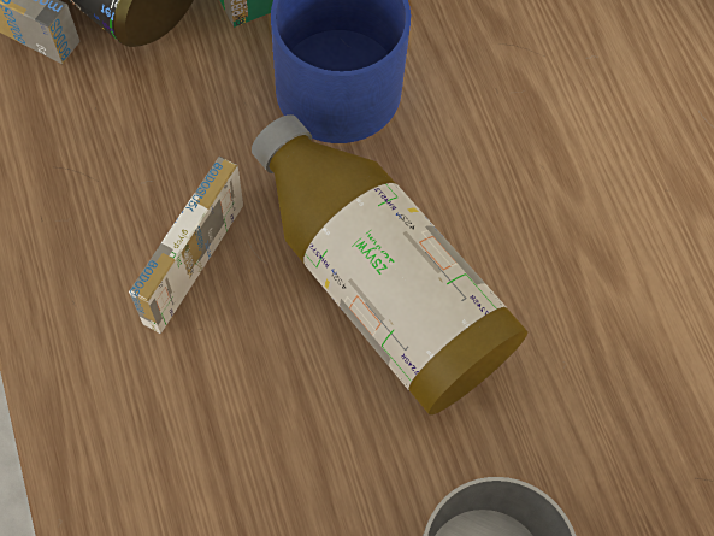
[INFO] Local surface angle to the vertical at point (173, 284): 0 deg
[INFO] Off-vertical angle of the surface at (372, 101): 0 deg
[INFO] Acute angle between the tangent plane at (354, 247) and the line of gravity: 62 deg
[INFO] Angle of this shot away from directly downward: 22 deg
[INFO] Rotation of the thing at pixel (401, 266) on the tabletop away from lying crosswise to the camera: 52 deg
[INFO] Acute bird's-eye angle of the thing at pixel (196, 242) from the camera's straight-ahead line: 24 deg
